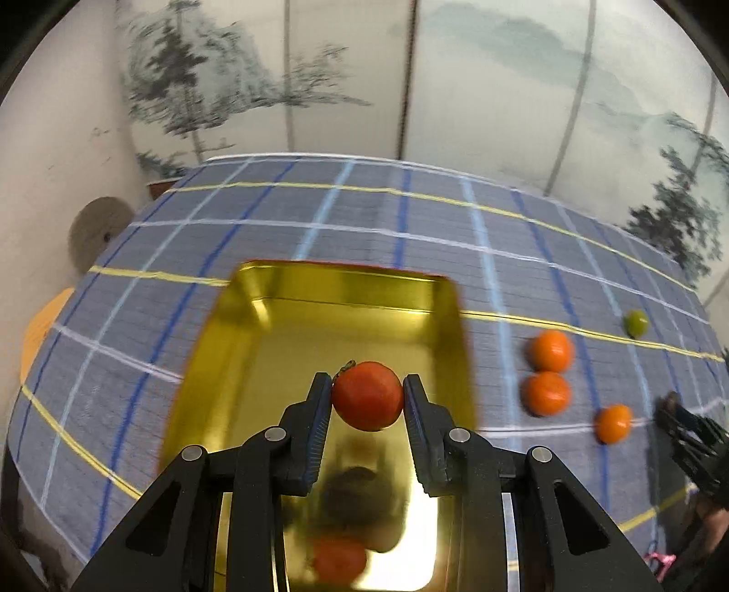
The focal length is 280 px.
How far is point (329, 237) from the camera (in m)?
0.312
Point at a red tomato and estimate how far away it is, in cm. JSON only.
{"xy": [368, 391], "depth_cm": 10.9}
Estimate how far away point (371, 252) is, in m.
0.298
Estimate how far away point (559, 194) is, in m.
0.702
